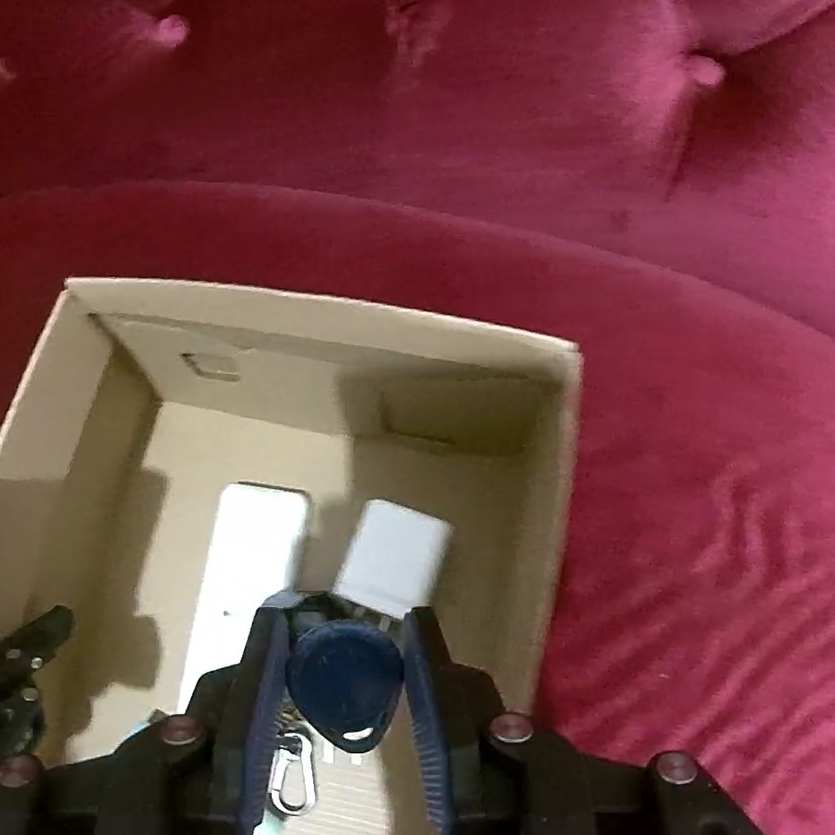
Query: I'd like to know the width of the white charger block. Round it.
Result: 0.04 m
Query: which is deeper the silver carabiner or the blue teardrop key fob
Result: the silver carabiner
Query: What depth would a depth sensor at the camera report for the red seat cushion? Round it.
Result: 0.25 m
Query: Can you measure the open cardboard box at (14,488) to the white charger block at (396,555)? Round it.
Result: 0.17 m
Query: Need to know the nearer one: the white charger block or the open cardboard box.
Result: the open cardboard box
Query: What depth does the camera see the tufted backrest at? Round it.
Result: 0.23 m
